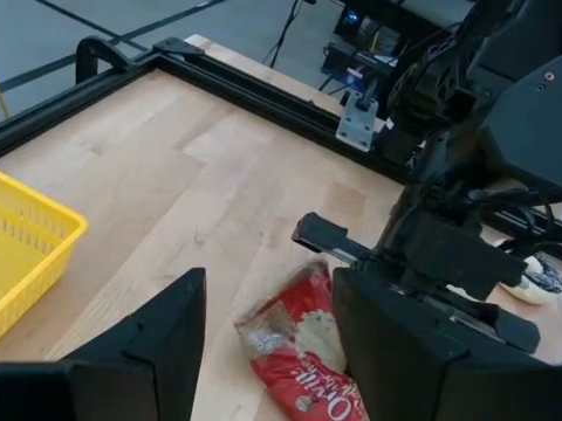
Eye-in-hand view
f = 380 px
<question>How far do the fingertips need to slide left or right to match up with the bag located at (306, 344)? No need to be exact. Spell it out.</question>
<answer>Right: four centimetres.</answer>
<question>How far to go forward till I'm level with the bag located at (306, 344)? No need to be exact. Spell it out.</question>
<answer>Thirteen centimetres.</answer>
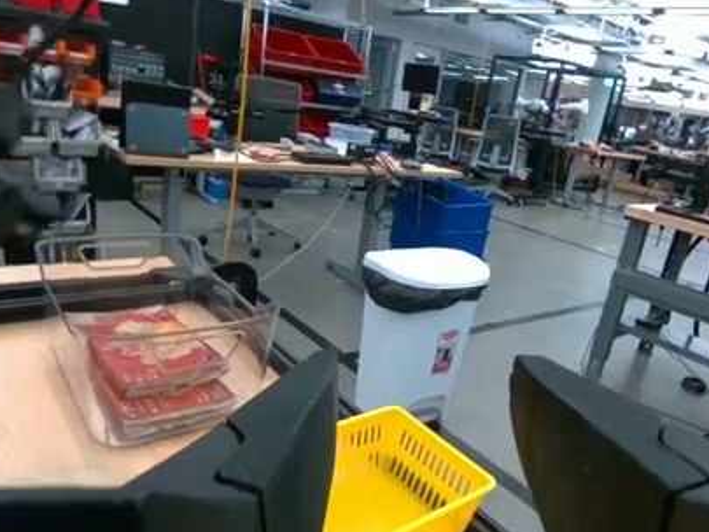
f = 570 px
<question>How far to go forward till I'm level with the yellow basket located at (391, 475)? No need to be exact. Spell it out.</question>
<answer>Twenty-eight centimetres.</answer>
